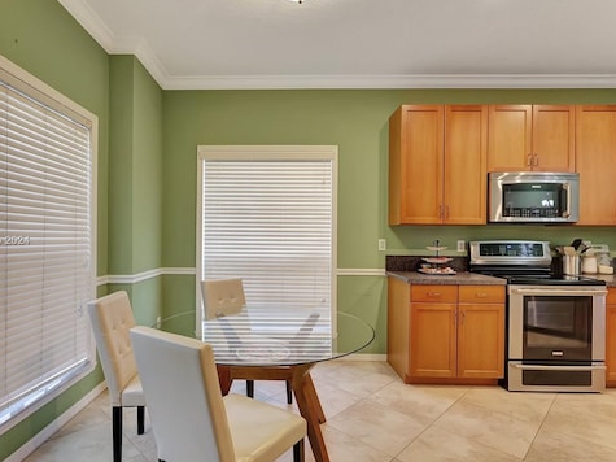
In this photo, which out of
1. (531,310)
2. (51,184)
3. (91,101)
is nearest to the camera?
(51,184)

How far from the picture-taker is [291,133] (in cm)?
339

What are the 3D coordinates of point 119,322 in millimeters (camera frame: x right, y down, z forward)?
(-1042, 504, 1708)

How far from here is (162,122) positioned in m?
3.28

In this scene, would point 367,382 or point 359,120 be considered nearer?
point 367,382

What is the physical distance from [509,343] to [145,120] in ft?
11.9

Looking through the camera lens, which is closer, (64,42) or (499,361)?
(64,42)

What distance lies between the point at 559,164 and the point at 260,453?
138 inches

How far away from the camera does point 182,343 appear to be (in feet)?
3.28

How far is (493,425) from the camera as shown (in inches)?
90.2

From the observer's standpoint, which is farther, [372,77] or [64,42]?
[372,77]

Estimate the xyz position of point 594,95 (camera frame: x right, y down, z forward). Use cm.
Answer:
(278, -132, 357)

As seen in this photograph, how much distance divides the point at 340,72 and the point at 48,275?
9.61 feet

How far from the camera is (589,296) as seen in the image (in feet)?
9.39

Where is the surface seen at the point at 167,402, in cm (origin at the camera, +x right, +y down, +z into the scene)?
(-50, 61, 111)

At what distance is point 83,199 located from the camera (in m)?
2.24

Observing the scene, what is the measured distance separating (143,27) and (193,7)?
503 mm

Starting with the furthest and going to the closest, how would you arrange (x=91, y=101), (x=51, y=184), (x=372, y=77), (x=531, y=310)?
(x=372, y=77) → (x=531, y=310) → (x=91, y=101) → (x=51, y=184)

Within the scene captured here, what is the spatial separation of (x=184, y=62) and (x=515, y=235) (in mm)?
3578

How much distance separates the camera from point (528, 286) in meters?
2.82

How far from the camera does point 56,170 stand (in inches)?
78.2

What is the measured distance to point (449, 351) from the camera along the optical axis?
2.84 m

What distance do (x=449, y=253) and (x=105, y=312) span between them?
3.08m
